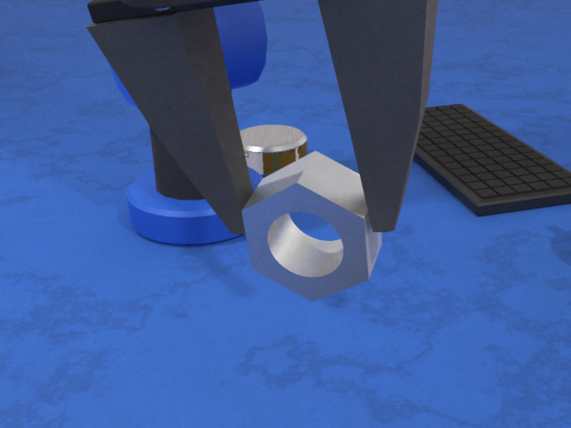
How far back from the lens is the can at column 273, row 147? Roughly is fine. Spell it out.

Eighty-four centimetres.

How far back from the lens is the keyboard at column 487, row 163? Roughly is fine. Spell it out.

Eighty-three centimetres.

How far back from the lens is pixel column 292, row 277? Roughly is fine. Spell it out.

Twenty-five centimetres.

How far back from the lens is the nut at column 302, row 252? Roughly is fine. Spell it out.

Twenty-five centimetres.

How far back from the lens is pixel column 442, row 101? Roughly is fine. Spell it out.

One hundred nine centimetres.

How far back from the lens is pixel column 420, row 149? Roughly is fine. Spell it out.

Eighty-eight centimetres.

